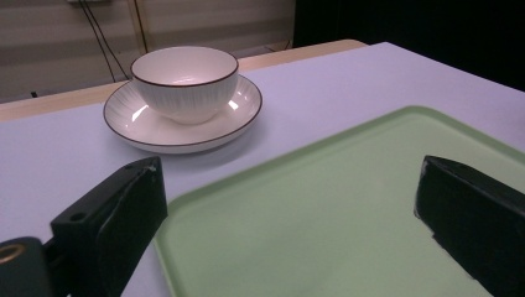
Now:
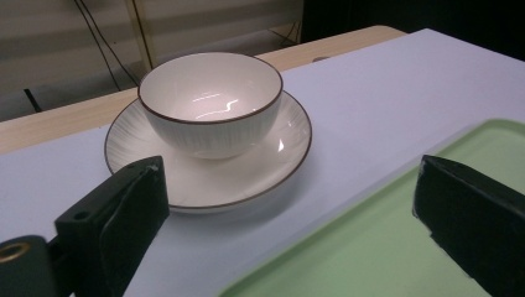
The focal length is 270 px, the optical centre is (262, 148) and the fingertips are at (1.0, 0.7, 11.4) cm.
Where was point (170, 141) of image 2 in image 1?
[152, 103]
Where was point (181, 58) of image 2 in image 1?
[167, 49]
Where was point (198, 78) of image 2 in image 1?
[179, 64]
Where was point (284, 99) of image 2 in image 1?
[240, 80]
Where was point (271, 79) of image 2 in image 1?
[230, 63]
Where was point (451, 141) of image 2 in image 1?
[372, 119]
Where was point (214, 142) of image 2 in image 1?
[183, 103]
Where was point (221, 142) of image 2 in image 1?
[187, 104]
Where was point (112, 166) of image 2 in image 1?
[110, 124]
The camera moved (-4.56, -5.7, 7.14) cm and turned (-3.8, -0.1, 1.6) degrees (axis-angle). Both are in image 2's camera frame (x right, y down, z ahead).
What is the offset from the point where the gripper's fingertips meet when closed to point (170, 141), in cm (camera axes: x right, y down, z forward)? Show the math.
Same point in image 1: (152, 103)
Lens distortion: small
With the camera's turn undone = (152, 103) rotated by (3.8, 0.1, -1.6) degrees = (150, 88)
Shift in y = 88 - 141 = -53 px
Pixels from centre = 88 - 148 = -60 px
Depth = (focal length * move down - pixels from centre * move ahead) / shift = (270 * (-5.7) - (-60) * 7.14) / (-53) = (-1539 - (-428.4)) / (-53) = -1110.6 / (-53) = 21.0 cm
Right of the camera = (x - centre x) * depth / focal length = (170 - 262) * 21.0 / 270 = -7.2 cm
Down from the camera = (y - centre y) * depth / focal length = (141 - 148) * 21.0 / 270 = -0.5 cm
From the fingertips = (right, down, depth) - fingertips = (-7.2, -0.5, 21.0) - (1.0, 0.7, 11.4) = (-8.2, -1.2, 9.6) cm
If I closed now, would that point be between the fingertips? no
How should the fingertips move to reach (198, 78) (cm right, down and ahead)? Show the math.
Same point in image 1: (179, 64)
Lens distortion: small
With the camera's turn undone = (179, 64) rotated by (3.8, 0.1, -1.6) degrees = (175, 46)
Shift in y = 46 - 78 = -32 px
Pixels from centre = 46 - 148 = -102 px
Depth = (focal length * move down - pixels from centre * move ahead) / shift = (270 * (-5.7) - (-102) * 7.14) / (-32) = (-1539 - (-728.28)) / (-32) = -810.72 / (-32) = 25.3 cm
Right of the camera = (x - centre x) * depth / focal length = (198 - 262) * 25.3 / 270 = -6.0 cm
Down from the camera = (y - centre y) * depth / focal length = (78 - 148) * 25.3 / 270 = -6.6 cm
From the fingertips = (right, down, depth) - fingertips = (-6.0, -6.6, 25.3) - (1.0, 0.7, 11.4) = (-7.0, -7.3, 13.9) cm
If I closed now, would that point be between the fingertips? no
